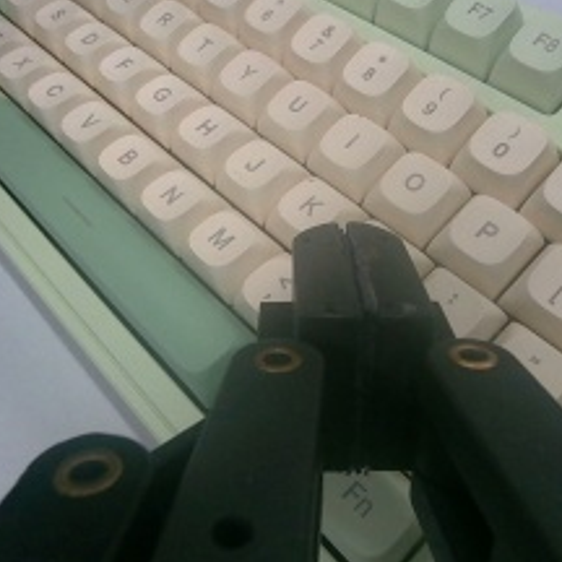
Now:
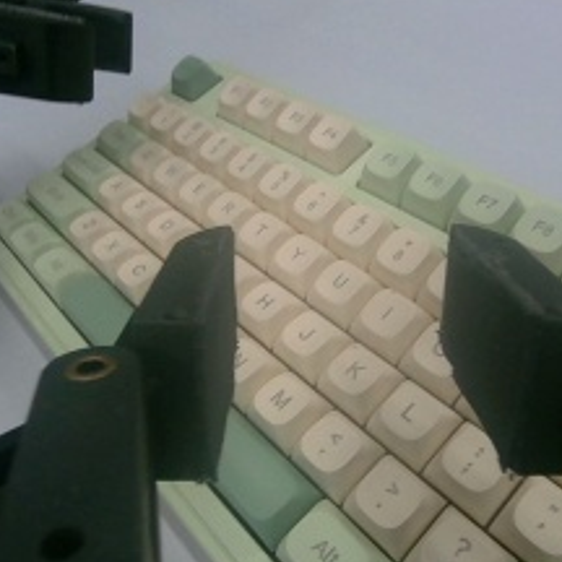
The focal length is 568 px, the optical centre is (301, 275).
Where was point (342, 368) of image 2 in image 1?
[295, 204]
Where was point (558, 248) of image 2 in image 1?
[561, 67]
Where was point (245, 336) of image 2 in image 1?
[180, 167]
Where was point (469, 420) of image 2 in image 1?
[441, 264]
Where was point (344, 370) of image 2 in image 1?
[298, 207]
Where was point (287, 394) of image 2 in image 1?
[229, 233]
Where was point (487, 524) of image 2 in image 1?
hidden
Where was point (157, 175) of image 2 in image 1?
out of view
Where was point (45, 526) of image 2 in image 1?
on the gripper
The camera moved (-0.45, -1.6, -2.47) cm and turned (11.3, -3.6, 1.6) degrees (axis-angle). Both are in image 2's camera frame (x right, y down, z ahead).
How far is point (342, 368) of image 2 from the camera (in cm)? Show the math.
Match in image 1: (295, 204)
Lens distortion: small
Corrected for the turn = (295, 204) rotated by (-11.3, 3.6, -1.6) degrees = (330, 316)
Parallax in y = 316 - 368 = -52 px
Pixels from centre = 316 - 275 = 41 px
Depth = (focal length * move down - pixels from centre * move ahead) / parallax = (568 * (-1.6) - 41 * (-2.47)) / (-52) = (-908.8 - (-101.27)) / (-52) = -807.53 / (-52) = 15.5 cm
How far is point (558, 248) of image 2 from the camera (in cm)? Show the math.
Match in image 1: (561, 67)
Lens distortion: small
Corrected for the turn = (561, 67) rotated by (-11.3, 3.6, -1.6) degrees = (586, 175)
Parallax in y = 175 - 248 = -73 px
Pixels from centre = 175 - 275 = -100 px
Depth = (focal length * move down - pixels from centre * move ahead) / parallax = (568 * (-1.6) - (-100) * (-2.47)) / (-73) = (-908.8 - 247) / (-73) = -1155.8 / (-73) = 15.8 cm
